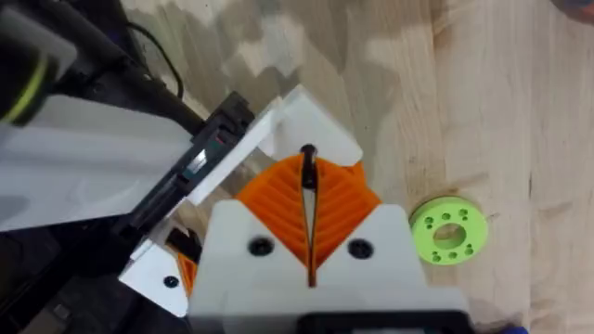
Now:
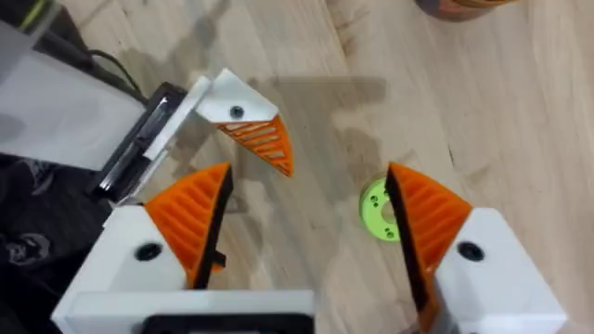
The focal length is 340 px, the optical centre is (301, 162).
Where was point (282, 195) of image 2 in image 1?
hidden
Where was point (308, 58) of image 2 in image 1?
[388, 46]
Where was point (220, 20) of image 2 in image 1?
out of view
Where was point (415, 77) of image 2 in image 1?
[515, 88]
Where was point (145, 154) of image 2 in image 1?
[186, 198]
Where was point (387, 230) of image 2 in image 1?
[435, 253]
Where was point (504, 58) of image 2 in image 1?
out of view
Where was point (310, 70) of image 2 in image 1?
[387, 60]
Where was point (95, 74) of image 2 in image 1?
[126, 81]
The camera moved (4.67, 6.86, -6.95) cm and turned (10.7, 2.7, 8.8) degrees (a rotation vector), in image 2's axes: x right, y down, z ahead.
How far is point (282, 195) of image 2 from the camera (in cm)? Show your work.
Match in image 1: hidden, so can't triangulate
Estimated depth ≈ 46.1 cm
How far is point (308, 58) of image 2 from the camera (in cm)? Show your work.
Match in image 1: (388, 46)
Lens distortion: small
Corrected for the turn = (388, 46) rotated by (-10.7, -2.7, -8.8) degrees = (355, 104)
Parallax in x = 355 - 308 = 47 px
Pixels from centre = 355 - 301 = 54 px
Depth = (focal length × move right - pixels from centre × move ahead) / parallax = (340 × 4.67 - 54 × (-6.95)) / 47 = (1587.8 - (-375.3)) / 47 = 1963.1 / 47 = 41.8 cm
